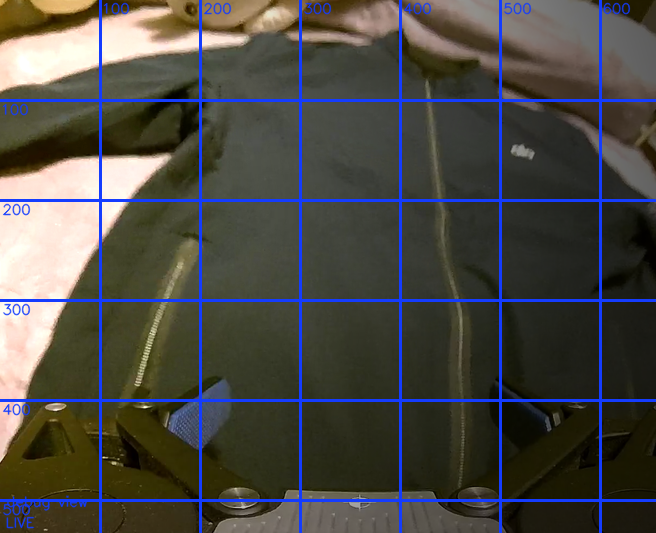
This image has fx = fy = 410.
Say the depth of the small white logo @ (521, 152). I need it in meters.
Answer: Around 0.428m.
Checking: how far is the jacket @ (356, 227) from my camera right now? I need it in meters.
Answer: Maybe 0.291m.
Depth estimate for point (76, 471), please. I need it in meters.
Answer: The camera is 0.060m from point (76, 471).
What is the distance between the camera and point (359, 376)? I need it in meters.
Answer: Its depth is about 0.215m.
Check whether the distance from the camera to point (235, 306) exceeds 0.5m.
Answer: No.
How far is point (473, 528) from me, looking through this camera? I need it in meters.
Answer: Roughly 0.051m from the viewpoint.
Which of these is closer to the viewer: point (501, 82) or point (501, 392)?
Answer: That would be point (501, 392).
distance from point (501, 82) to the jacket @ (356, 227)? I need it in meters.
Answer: roughly 0.527m
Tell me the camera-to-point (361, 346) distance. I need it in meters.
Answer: Maybe 0.227m.
